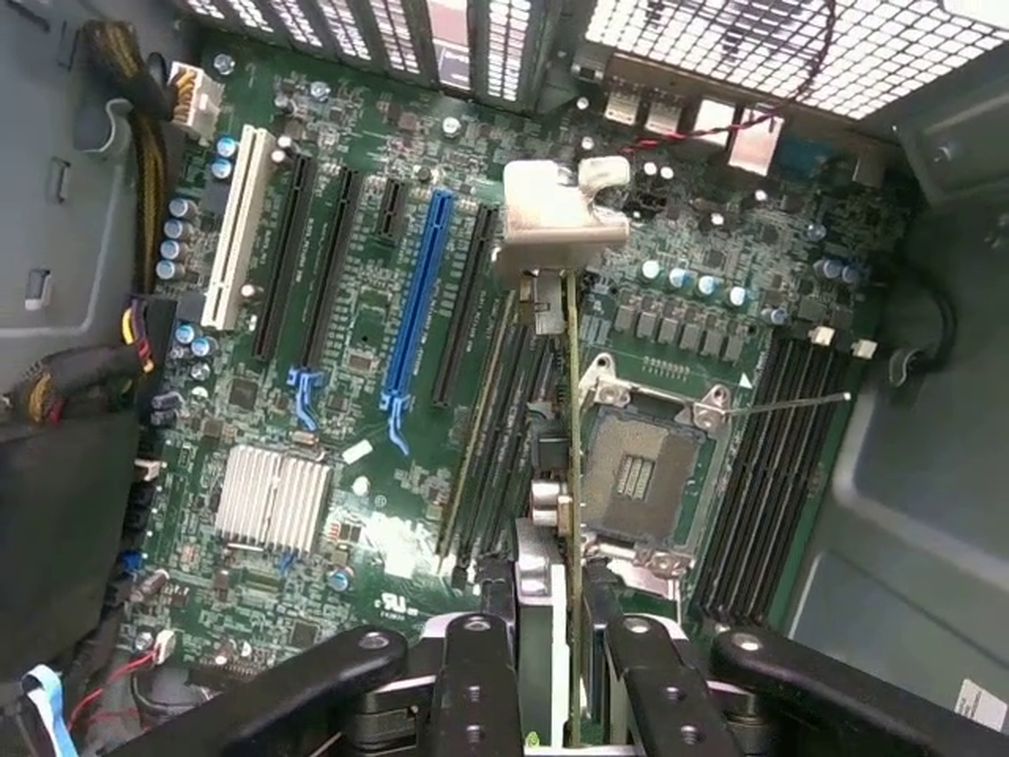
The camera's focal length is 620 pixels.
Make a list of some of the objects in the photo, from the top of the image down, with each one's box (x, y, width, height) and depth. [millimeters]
1. gray metal computer case: [0, 0, 1009, 707], 235 mm
2. black cable bundle: [80, 21, 98, 272], 199 mm
3. green computer motherboard: [123, 36, 785, 639], 280 mm
4. white PCI slot: [202, 125, 74, 206], 255 mm
5. black memory slot: [252, 155, 65, 206], 263 mm
6. black memory slot: [300, 169, 64, 200], 267 mm
7. black memory slot: [375, 178, 33, 66], 264 mm
8. blue expansion slot: [380, 189, 74, 265], 267 mm
9. black memory slot: [432, 205, 68, 202], 269 mm
10. black cable bundle: [900, 257, 59, 117], 249 mm
11. black memory slot: [694, 337, 157, 288], 288 mm
12. silver heatsink: [214, 445, 117, 107], 277 mm
13. black cable bundle: [129, 672, 68, 49], 288 mm

